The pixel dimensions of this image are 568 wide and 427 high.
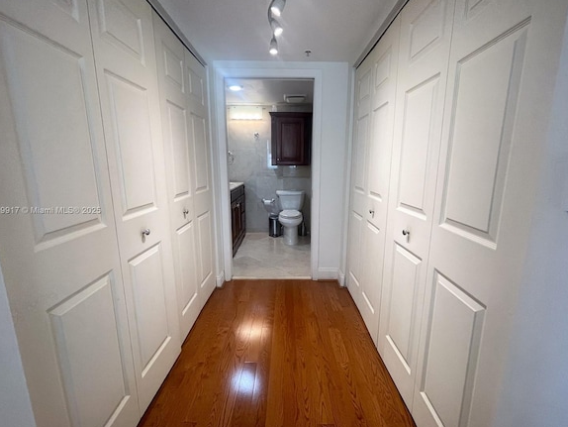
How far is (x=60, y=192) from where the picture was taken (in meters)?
0.72

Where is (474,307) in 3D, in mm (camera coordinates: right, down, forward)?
(610, 300, 726)

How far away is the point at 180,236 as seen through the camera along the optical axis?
5.21ft

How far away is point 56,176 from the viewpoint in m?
0.71

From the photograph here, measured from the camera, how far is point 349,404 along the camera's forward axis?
1.20 metres

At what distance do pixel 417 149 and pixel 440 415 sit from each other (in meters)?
1.11

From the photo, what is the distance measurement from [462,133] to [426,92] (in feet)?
1.06

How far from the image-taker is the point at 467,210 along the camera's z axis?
0.75 metres

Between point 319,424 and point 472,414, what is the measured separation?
0.67 metres

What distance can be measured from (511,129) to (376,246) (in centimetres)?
104

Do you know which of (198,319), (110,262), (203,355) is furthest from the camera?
(198,319)

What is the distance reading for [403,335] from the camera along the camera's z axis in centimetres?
119

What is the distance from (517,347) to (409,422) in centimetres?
84

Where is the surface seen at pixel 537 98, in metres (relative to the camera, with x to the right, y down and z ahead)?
(0.61, -0.27, 0.53)

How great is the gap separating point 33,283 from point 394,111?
1.64 m

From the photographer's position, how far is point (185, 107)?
161 centimetres

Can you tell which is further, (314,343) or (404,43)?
(314,343)

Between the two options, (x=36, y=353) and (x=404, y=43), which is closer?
(x=36, y=353)

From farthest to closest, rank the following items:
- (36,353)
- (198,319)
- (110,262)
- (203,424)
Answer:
(198,319), (203,424), (110,262), (36,353)

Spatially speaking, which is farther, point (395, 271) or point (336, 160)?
point (336, 160)

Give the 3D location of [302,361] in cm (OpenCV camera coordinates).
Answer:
(12, 93, 147)

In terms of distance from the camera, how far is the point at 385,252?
1397 millimetres

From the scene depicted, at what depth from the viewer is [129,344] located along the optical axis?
1.04 m
